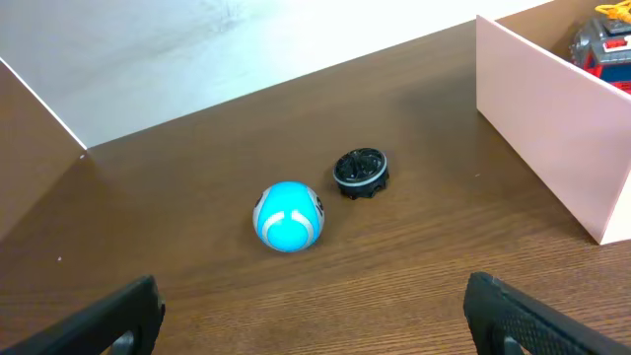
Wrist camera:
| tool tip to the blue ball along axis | 14 centimeters |
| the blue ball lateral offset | 2 centimeters to the left |
